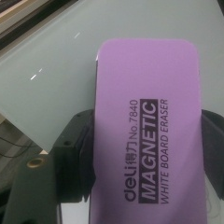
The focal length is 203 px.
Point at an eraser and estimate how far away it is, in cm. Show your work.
Location: (147, 78)
Edges: (94, 131), (200, 131)
Apparent size = 200 - 94 = 106 px
Actual size: about 4.3 cm
Depth = focal length * actual size / apparent size = 203 * 4.3 / 106 = 8.2 cm
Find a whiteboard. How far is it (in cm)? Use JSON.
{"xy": [69, 61], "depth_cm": 11.5}
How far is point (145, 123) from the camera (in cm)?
8.1
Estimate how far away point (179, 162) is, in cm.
7.9
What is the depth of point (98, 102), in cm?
8.3
